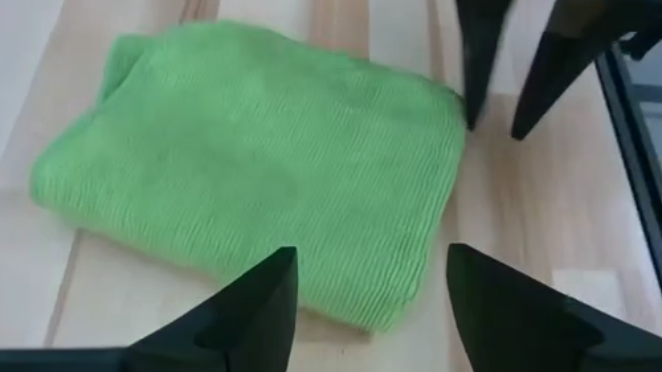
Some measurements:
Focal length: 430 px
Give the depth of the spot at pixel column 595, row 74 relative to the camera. Roughly 267 millimeters
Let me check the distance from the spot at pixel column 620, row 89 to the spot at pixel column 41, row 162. Roughly 314 millimeters
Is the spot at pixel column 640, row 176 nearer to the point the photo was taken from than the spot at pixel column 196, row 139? No
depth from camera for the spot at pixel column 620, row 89 Roughly 262 millimeters
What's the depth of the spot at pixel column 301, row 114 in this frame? Roughly 202 millimeters
